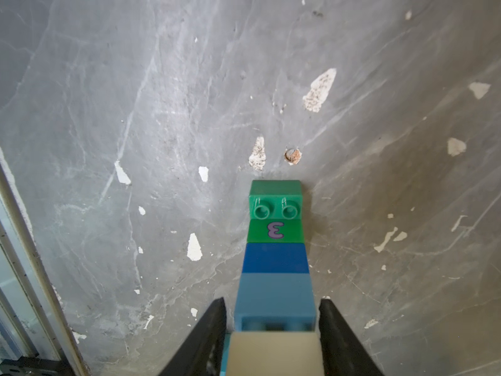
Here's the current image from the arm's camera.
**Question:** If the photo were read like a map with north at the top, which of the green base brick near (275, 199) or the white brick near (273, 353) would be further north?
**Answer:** the green base brick

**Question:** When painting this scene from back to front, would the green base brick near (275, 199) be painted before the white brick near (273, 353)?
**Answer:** yes

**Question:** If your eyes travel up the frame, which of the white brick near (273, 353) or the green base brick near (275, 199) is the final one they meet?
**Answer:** the green base brick

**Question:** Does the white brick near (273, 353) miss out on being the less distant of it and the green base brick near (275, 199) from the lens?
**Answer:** no

